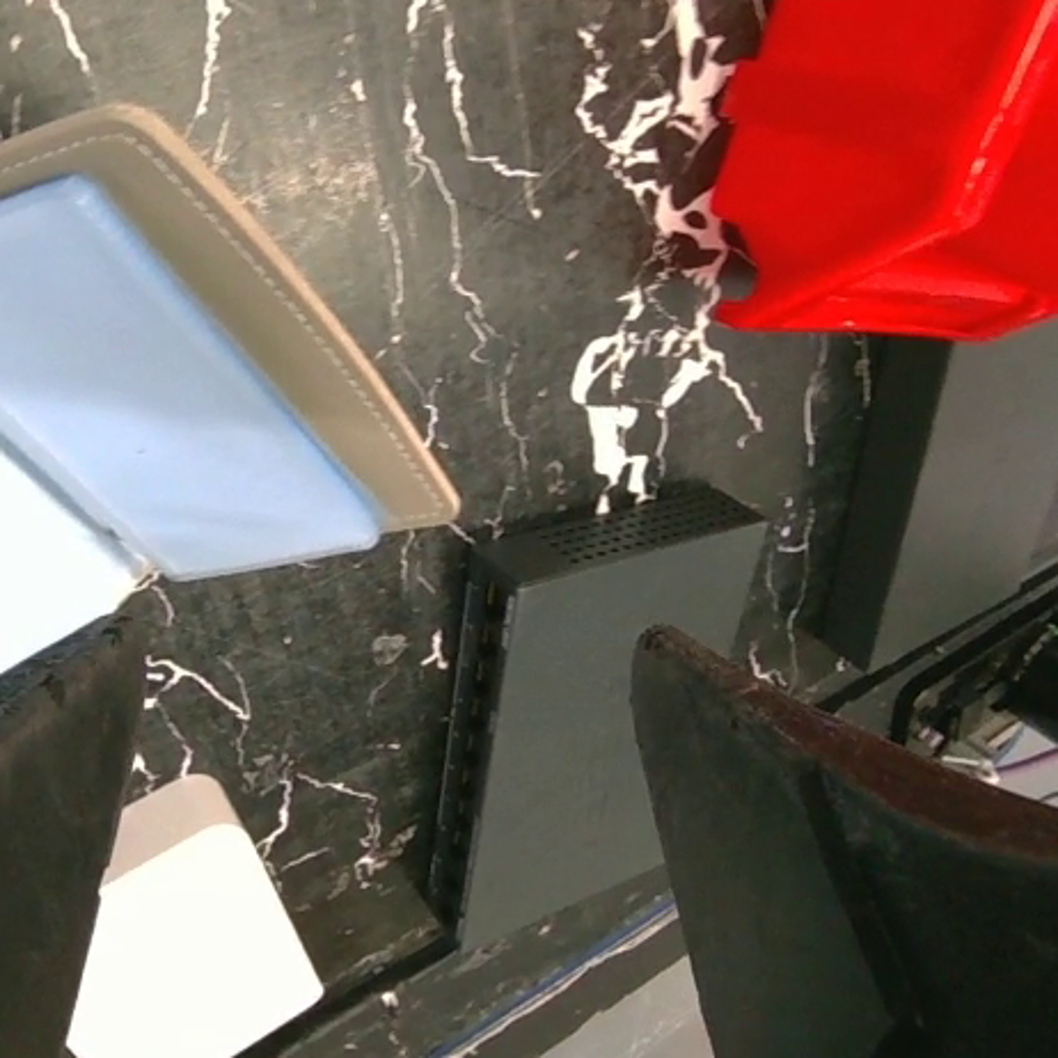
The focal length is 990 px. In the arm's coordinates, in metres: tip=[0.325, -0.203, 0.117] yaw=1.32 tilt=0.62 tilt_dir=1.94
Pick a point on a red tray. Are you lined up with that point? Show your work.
Red tray: pixel (1006, 120)
Where the gripper would land if it went straight down: (166, 406)
Error right in the picture ≈ 0.156 m
Error up in the picture ≈ 0.061 m
Picture right, in the arm's axes = (cos(yaw), sin(yaw)) = (cos(1.32), sin(1.32)) = (0.248, 0.969)
Picture up, in the arm's axes = (-sin(yaw), cos(yaw)) = (-0.969, 0.248)
Move = error right · picture right + error up · picture up = 0.156 · (0.248, 0.969) + 0.061 · (-0.969, 0.248) = (-0.020, 0.166) m
New position = tip + move = (0.325, -0.203) + (-0.020, 0.166) = (0.305, -0.037) m
Length of the move = √((-0.020)² + 0.166²) = 0.167 m
Lined up (within 0.02 m)? 0.167 ≥ 0.02, so no
